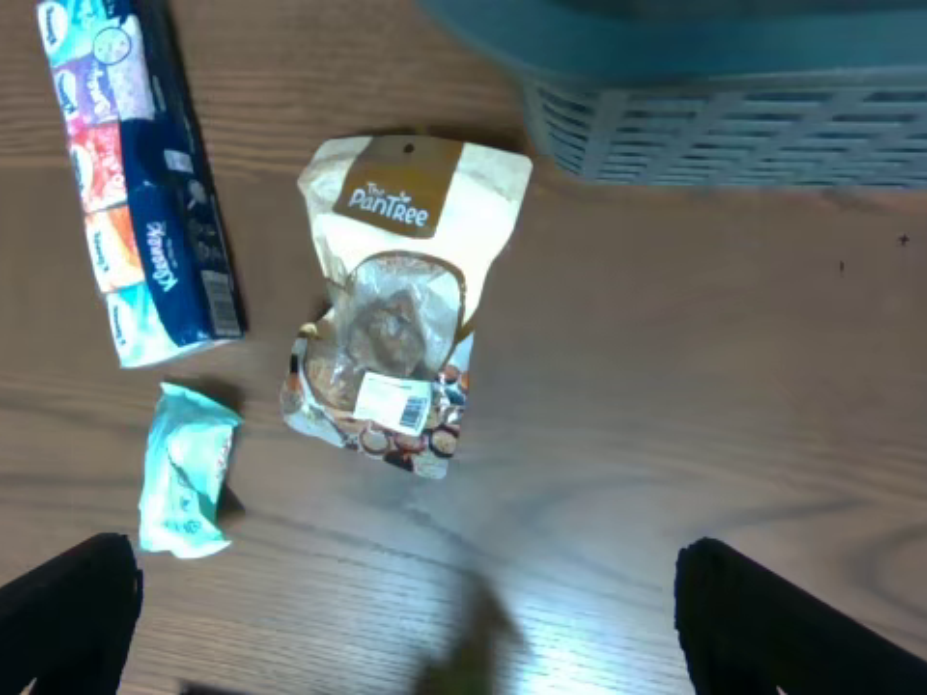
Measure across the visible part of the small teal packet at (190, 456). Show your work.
Physical size: about 11.5 cm
Edges: (181, 557), (196, 393)
Size in the image = sqrt((196 - 181)^2 + (557 - 393)^2) = 165 px
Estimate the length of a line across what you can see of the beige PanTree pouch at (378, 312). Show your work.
Physical size: about 20.9 cm
Edges: (343, 446), (425, 138)
Size in the image = sqrt((425 - 343)^2 + (446 - 138)^2) = 319 px
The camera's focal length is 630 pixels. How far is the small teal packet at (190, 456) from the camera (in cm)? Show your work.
Depth = focal length * physical size / size in the image = 630 * 11.5 / 165 = 43.9 cm
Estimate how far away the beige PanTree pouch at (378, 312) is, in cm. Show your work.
Depth = focal length * physical size / size in the image = 630 * 20.9 / 319 = 41.3 cm
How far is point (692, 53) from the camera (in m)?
0.146
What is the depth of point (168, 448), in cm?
42.1
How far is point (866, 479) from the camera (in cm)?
38.9
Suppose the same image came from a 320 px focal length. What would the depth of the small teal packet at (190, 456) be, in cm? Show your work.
Depth = focal length * physical size / size in the image = 320 * 11.5 / 165 = 22.3 cm
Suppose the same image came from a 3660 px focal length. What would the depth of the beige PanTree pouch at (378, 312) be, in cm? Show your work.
Depth = focal length * physical size / size in the image = 3660 * 20.9 / 319 = 239.8 cm
